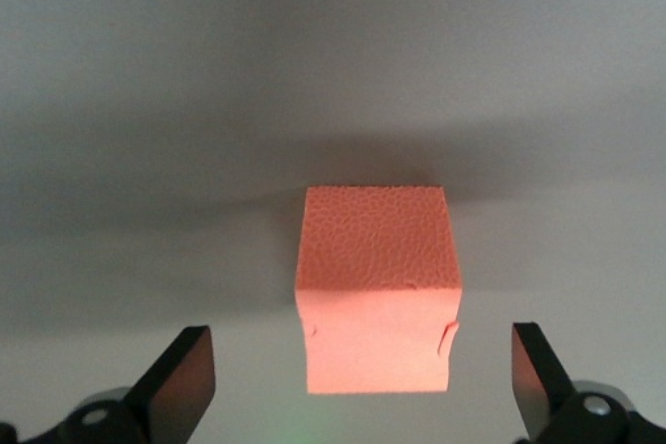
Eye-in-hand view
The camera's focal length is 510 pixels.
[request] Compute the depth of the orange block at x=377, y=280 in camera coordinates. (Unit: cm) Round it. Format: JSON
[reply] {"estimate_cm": 18}
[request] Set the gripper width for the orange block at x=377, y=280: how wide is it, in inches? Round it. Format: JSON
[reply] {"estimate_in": 2}
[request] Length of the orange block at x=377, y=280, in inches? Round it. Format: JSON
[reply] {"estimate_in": 3}
